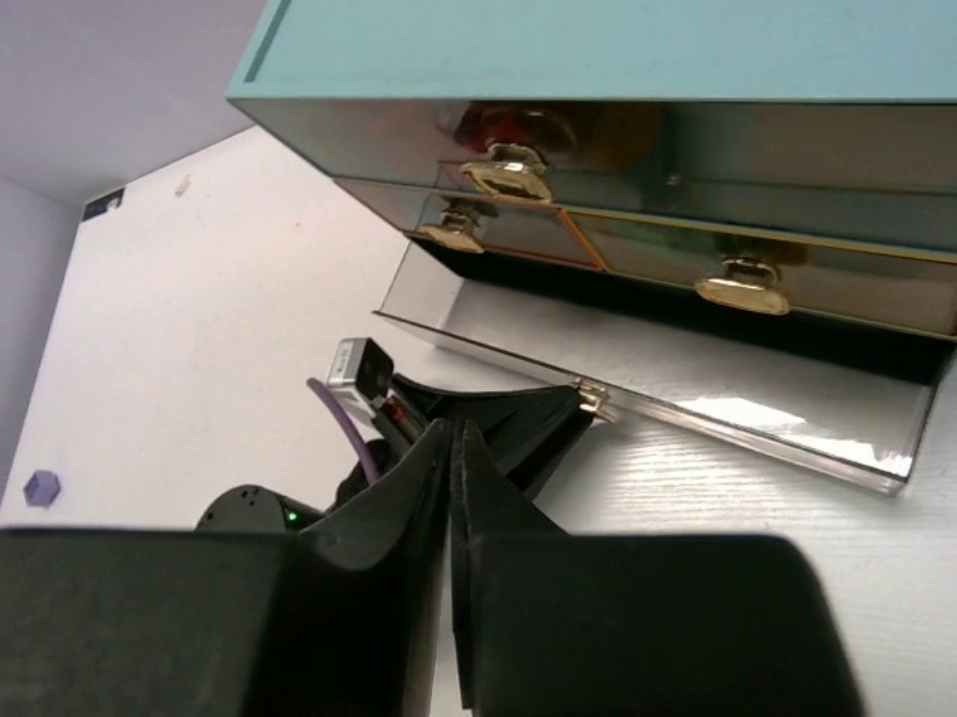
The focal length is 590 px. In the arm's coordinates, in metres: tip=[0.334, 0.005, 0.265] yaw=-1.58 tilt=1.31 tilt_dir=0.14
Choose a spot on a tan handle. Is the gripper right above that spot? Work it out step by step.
Tan handle: pixel (745, 287)
Spot straight below the gripper: (678, 529)
Gap right in the picture ≈ 0.066 m
Gap up in the picture ≈ 0.085 m
Picture right, in the arm's axes = (cos(yaw), sin(yaw)) = (cos(-1.58), sin(-1.58)) = (-0.009, -1.000)
Picture up, in the arm's axes = (-sin(yaw), cos(yaw)) = (1.000, -0.009)
Move = gap right × picture right + gap up × picture up = 0.066 × (-0.009, -1.000) + 0.085 × (1.000, -0.009) = (0.084, -0.067) m
Goal = tip + move = (0.334, 0.005) + (0.084, -0.067) = (0.418, -0.062) m
Length of the move = √(0.084² + (-0.067)²) = 0.107 m
Lined up (within 0.02 m)? 0.107 ≥ 0.02, so no
